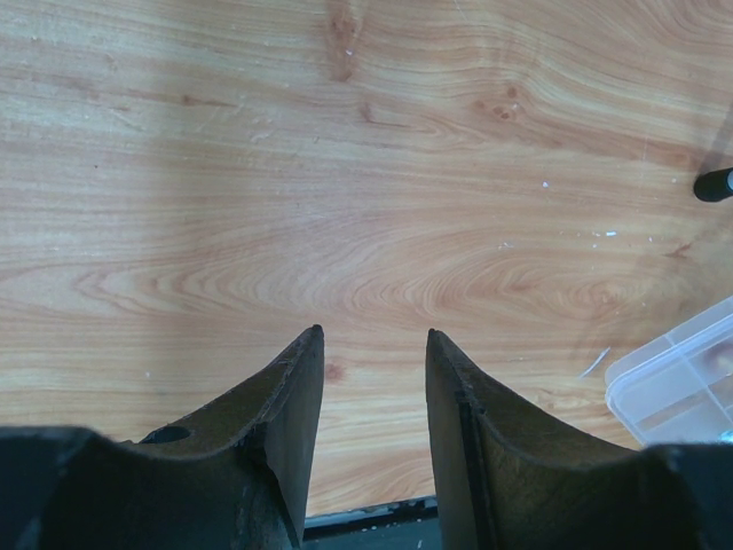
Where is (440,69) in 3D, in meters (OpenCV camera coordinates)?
(0.034, -0.095, 0.229)

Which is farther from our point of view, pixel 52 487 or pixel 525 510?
pixel 525 510

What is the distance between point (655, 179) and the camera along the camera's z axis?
1.009 feet

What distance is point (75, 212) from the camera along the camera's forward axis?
20.2 centimetres

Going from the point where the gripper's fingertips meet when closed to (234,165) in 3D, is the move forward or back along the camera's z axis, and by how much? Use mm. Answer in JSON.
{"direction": "forward", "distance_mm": 66}

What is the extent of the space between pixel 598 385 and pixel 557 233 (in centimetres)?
15.3

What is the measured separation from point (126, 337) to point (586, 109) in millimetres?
263

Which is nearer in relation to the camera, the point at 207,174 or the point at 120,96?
the point at 120,96

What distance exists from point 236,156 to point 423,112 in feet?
0.29

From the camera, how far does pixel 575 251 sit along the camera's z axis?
0.31m

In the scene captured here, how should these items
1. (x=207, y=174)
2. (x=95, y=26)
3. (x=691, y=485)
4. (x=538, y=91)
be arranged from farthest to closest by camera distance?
(x=538, y=91)
(x=207, y=174)
(x=95, y=26)
(x=691, y=485)

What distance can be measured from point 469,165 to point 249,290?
128mm

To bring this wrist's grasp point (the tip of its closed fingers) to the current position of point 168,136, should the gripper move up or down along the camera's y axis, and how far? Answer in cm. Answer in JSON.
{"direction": "up", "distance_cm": 7.5}

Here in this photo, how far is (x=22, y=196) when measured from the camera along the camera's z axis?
0.19 meters

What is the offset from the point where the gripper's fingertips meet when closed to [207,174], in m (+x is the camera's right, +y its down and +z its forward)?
(-0.070, -0.062, 0.064)

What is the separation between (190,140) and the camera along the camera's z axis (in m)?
0.20

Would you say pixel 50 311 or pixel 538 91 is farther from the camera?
pixel 538 91

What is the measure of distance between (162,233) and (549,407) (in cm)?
29.7

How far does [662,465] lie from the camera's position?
0.03 m

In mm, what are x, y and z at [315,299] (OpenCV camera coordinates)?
(-26, 13, 258)

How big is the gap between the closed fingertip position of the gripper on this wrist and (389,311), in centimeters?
12.9

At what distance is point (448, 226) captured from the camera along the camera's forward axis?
0.27 metres

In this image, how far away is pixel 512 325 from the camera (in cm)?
31.7

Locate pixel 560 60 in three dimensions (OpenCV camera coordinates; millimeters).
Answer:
(99, -109, 249)

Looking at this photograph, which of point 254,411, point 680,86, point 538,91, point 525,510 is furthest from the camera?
point 680,86

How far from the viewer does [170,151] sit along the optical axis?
0.20m

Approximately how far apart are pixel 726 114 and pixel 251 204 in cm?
29.9
